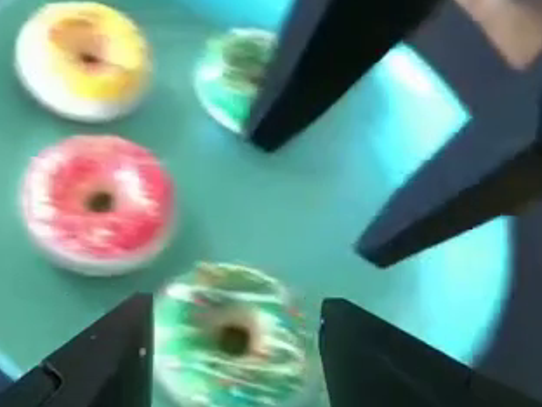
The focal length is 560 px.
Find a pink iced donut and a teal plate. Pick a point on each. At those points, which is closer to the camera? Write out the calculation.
Pink iced donut: at (96, 190), depth ~ 18.1 cm
Teal plate: at (277, 207), depth ~ 20.7 cm
Compare the depths: 18.1 < 20.7
Closer: pink iced donut
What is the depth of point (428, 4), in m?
0.134
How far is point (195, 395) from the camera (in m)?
0.149
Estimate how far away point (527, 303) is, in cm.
20.7
